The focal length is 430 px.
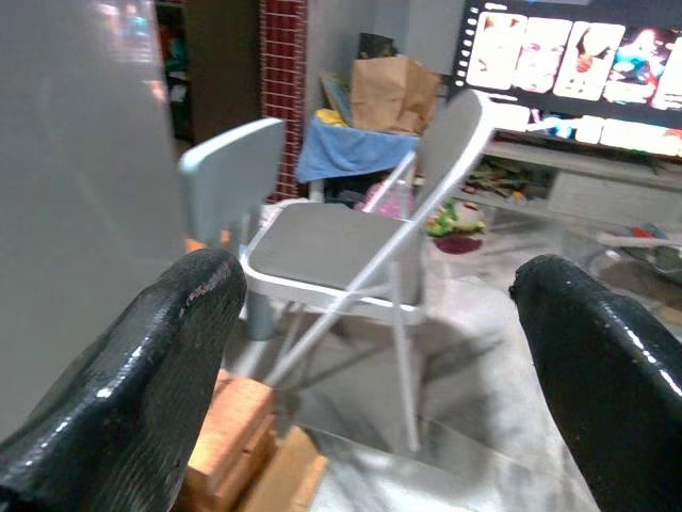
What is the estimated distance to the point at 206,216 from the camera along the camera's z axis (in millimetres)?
767

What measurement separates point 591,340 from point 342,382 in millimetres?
1043

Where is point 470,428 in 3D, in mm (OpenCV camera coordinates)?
(299, 408, 993)

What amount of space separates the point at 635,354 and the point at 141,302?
0.078 meters

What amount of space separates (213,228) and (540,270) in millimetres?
772

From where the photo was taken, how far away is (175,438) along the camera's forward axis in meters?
0.069

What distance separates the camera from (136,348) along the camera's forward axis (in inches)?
2.43

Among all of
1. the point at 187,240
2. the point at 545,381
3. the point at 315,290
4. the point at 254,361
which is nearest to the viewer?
the point at 545,381

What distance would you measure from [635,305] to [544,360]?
23 millimetres

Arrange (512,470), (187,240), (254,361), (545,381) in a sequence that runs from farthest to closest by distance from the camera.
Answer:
(254,361) → (512,470) → (187,240) → (545,381)

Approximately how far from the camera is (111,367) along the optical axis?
59mm

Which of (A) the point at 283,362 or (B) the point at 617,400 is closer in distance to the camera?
(B) the point at 617,400

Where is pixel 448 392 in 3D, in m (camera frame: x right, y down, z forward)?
(0.267, 0.350, 1.075)

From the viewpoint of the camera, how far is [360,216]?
1009 millimetres

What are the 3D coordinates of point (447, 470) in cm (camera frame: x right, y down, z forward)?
(22.3, 46.1, 90.2)

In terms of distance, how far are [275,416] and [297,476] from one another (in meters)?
0.163

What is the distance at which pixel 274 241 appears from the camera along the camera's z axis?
0.892 metres

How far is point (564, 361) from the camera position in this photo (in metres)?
0.081

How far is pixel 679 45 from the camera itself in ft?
5.414

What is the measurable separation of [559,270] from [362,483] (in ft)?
2.955

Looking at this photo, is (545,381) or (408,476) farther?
(408,476)

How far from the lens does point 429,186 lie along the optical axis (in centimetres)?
69.6

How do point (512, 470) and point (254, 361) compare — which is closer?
point (512, 470)
